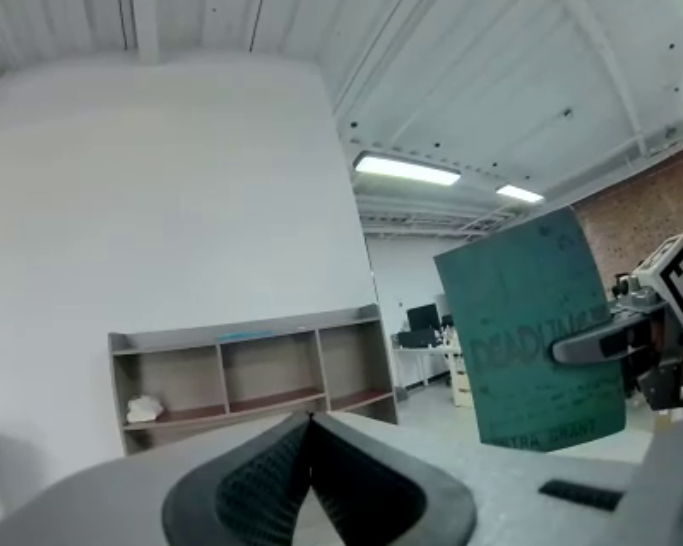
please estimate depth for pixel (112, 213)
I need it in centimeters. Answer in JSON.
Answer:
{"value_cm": 71}
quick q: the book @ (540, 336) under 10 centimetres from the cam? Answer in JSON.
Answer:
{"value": false}
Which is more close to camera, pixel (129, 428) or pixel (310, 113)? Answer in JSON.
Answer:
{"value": "pixel (129, 428)"}
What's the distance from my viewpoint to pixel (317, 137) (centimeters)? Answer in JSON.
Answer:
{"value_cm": 122}
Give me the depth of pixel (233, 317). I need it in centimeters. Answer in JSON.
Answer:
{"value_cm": 82}
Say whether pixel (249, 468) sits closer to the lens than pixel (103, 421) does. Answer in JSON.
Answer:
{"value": true}
